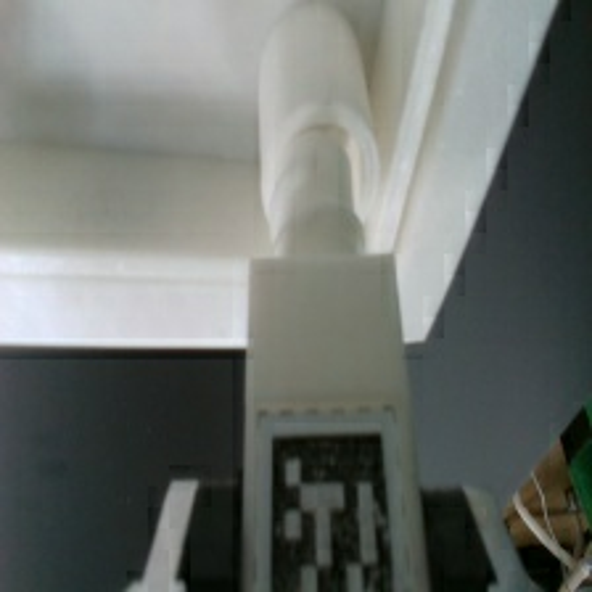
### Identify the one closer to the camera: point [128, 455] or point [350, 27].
Point [350, 27]

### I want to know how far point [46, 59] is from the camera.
0.123 meters

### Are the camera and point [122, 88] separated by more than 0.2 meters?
No

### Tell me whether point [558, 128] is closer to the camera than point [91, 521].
Yes

